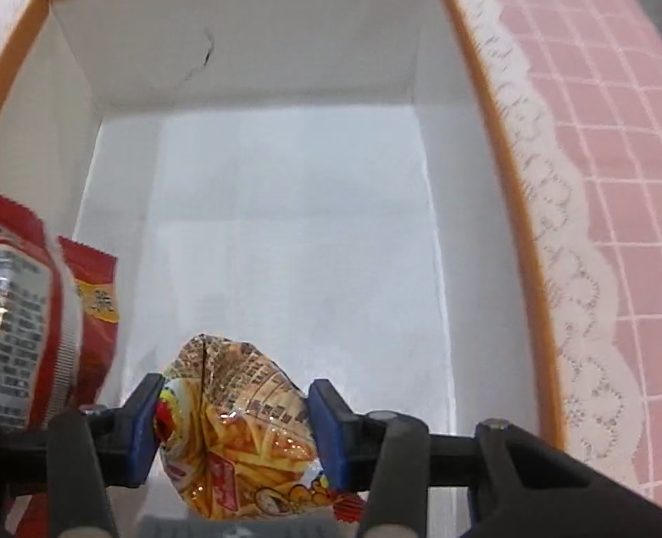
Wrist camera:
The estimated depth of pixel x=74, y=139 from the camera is 0.301 m.
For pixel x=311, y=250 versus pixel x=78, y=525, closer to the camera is pixel x=78, y=525.
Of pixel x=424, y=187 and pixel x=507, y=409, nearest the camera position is pixel x=507, y=409.
